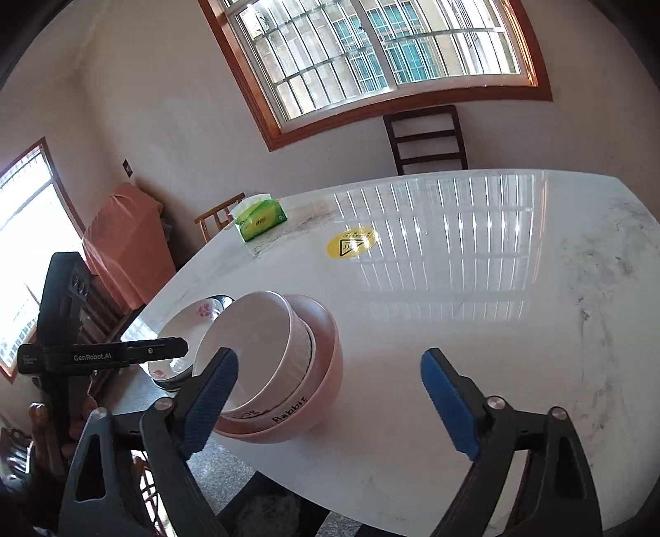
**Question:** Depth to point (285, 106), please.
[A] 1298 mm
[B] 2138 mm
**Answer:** [A] 1298 mm

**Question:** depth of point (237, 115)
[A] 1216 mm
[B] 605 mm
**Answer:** [A] 1216 mm

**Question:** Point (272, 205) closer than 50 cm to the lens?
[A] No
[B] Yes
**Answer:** [A] No

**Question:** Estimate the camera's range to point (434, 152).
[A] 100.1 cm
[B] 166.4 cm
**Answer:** [A] 100.1 cm

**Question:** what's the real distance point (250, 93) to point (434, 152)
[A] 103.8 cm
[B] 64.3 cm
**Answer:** [A] 103.8 cm

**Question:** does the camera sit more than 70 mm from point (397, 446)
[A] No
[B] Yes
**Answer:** [B] Yes

